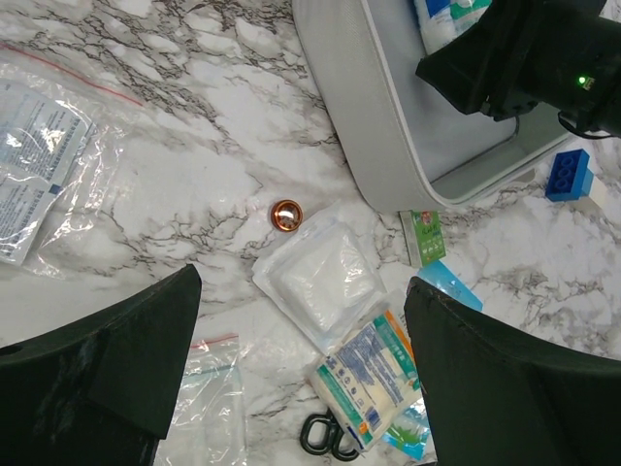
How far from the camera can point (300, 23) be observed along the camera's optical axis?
305 millimetres

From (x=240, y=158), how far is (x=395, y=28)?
201 millimetres

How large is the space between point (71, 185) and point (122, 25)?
11.5 cm

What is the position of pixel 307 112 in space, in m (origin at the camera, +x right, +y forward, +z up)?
(-0.005, 0.323, 0.107)

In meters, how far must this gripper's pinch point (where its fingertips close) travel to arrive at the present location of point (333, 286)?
0.17

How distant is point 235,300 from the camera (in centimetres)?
29.5

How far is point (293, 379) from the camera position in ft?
1.04

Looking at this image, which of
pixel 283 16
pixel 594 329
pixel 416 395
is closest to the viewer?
pixel 283 16

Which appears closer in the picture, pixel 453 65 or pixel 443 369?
pixel 443 369

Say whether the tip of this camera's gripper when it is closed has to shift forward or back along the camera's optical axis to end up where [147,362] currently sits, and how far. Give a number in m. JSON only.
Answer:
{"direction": "back", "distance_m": 0.044}

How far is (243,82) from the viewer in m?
0.30

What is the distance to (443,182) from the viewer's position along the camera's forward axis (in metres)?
0.37

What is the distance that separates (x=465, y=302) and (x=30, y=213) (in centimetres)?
38.4

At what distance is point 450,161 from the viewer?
393 millimetres

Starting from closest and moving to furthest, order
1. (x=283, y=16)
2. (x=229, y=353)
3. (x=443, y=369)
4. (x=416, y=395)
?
(x=443, y=369), (x=229, y=353), (x=283, y=16), (x=416, y=395)

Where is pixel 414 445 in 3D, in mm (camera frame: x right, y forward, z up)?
(97, 358, -197)

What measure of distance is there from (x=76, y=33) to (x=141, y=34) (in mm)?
39

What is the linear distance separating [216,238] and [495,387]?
0.24 meters

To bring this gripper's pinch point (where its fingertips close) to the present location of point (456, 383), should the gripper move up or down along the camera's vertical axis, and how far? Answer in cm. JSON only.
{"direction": "down", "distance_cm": 1.7}

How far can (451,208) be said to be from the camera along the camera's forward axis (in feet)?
0.94

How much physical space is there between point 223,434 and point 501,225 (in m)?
0.37

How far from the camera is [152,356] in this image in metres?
0.11

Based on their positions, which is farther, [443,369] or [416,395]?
[416,395]

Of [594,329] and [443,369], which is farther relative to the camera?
[594,329]

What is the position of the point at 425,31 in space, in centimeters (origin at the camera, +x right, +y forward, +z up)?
(10.6, 35.4, 19.4)

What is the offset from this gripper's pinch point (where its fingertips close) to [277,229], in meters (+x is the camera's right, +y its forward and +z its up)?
(-0.022, 0.161, 0.025)

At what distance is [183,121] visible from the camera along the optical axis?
0.904 feet
